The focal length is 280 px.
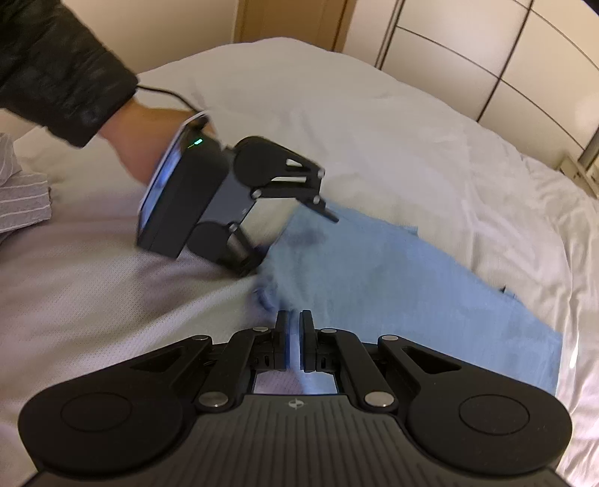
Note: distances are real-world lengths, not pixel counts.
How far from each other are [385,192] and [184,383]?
41.4cm

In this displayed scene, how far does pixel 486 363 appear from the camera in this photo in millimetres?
283

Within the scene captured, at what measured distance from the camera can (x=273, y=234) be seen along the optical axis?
0.330 metres

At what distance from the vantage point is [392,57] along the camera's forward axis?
1.469 m

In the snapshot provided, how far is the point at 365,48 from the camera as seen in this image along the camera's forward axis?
1.466 metres

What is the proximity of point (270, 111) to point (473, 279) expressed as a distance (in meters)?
0.448

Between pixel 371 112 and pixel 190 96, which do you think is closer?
pixel 190 96

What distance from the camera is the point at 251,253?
29.3 cm

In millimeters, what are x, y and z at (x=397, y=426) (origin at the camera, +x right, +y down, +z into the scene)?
(20, 35, 48)

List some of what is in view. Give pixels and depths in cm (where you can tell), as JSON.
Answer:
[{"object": "light blue cloth", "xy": [393, 285], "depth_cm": 31.9}, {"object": "grey white-striped garment", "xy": [23, 195]}]

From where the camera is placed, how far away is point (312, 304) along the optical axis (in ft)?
0.927

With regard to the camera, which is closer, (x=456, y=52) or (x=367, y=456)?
(x=367, y=456)

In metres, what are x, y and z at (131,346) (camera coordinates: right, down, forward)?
(-0.157, 0.082, 0.219)

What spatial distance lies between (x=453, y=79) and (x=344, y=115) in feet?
5.104

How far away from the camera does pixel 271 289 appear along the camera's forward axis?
28.3 cm

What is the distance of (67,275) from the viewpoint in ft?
0.780

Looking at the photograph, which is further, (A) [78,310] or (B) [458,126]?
(B) [458,126]

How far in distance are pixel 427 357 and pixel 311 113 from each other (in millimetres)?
521
